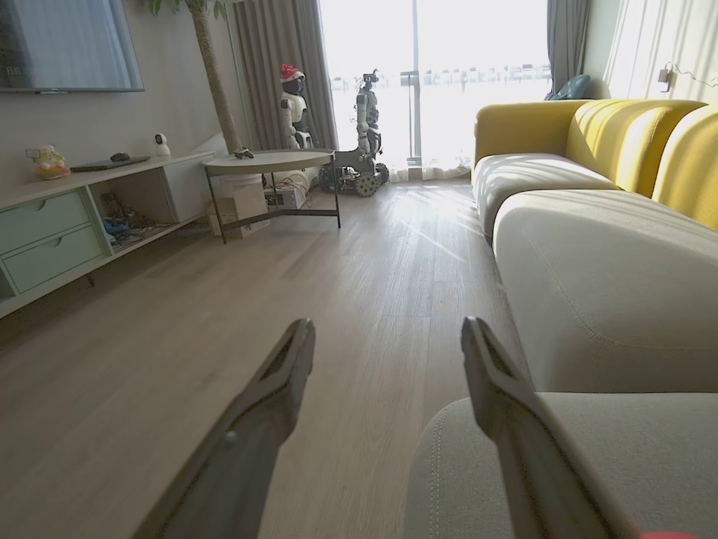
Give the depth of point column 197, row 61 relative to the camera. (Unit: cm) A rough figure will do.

276cm

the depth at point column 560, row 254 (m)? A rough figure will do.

0.86m

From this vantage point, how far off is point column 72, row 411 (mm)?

1061mm

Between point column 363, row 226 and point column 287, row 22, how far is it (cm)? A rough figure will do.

215cm

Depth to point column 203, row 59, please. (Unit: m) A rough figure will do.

2.52m

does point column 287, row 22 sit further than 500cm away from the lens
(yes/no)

no

